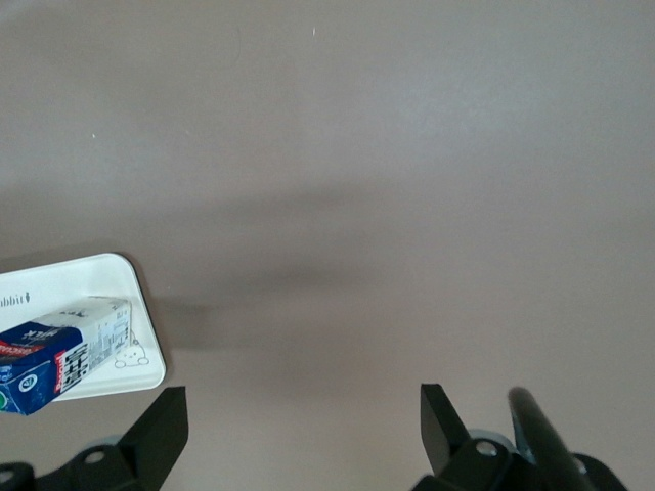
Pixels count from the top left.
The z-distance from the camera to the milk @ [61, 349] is 45 cm.
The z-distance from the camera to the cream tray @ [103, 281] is 58 cm.
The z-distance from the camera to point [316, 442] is 61 cm.
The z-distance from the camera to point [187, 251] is 56 cm.
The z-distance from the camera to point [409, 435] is 59 cm.
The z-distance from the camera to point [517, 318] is 52 cm.
